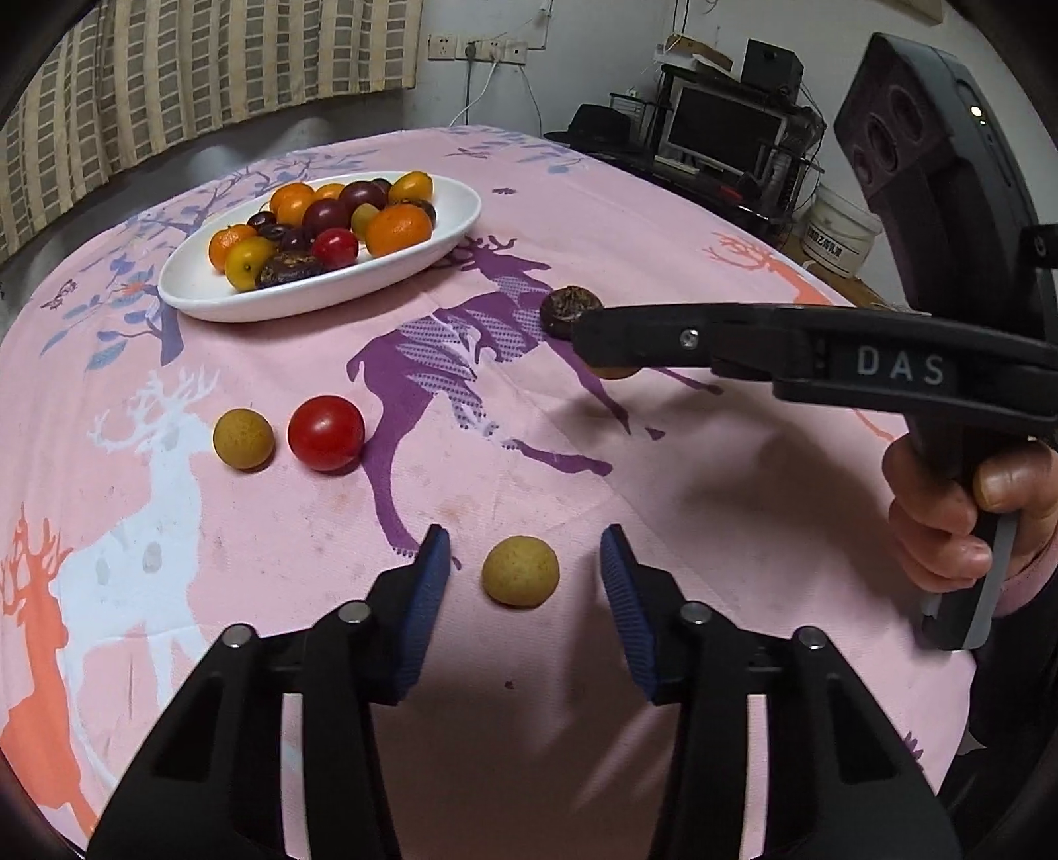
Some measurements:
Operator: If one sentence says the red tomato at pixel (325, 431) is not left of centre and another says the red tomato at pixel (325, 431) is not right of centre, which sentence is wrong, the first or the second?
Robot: The first.
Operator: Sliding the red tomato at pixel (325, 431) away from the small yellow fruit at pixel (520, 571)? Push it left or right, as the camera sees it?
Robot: Left.
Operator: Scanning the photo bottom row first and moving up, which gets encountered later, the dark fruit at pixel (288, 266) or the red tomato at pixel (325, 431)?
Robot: The dark fruit.
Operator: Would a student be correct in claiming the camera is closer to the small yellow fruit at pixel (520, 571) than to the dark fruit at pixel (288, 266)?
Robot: Yes.
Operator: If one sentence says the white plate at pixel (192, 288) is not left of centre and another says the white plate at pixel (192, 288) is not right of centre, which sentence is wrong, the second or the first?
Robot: The first.
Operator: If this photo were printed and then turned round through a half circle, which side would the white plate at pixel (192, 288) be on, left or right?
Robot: Right.
